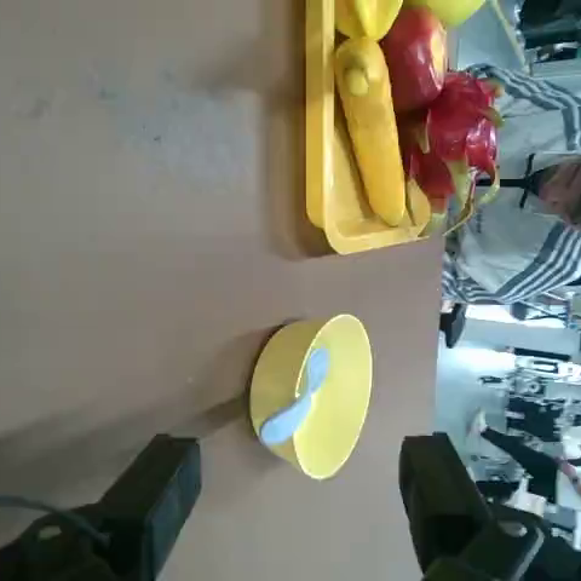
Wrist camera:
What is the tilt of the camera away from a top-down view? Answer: 56 deg
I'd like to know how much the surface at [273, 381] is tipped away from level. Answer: 75 deg
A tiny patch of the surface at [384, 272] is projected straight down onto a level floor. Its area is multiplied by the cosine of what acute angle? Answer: 0 deg
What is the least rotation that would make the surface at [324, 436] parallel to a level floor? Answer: 62 deg
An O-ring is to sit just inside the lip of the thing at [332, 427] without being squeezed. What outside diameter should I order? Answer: 10.9 cm
